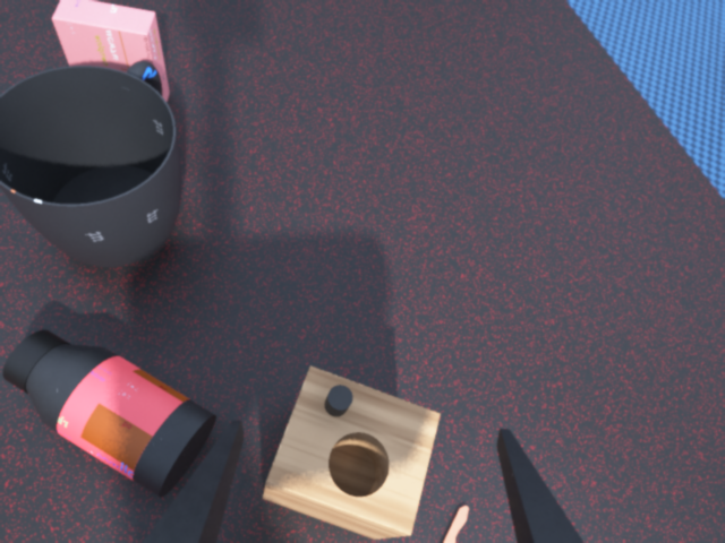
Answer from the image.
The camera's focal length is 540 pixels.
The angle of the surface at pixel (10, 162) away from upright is 4°.
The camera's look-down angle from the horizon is 61°.
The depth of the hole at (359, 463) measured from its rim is 0.030 m.
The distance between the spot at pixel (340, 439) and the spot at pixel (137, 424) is 0.094 m.
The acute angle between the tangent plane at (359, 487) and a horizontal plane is 0°.
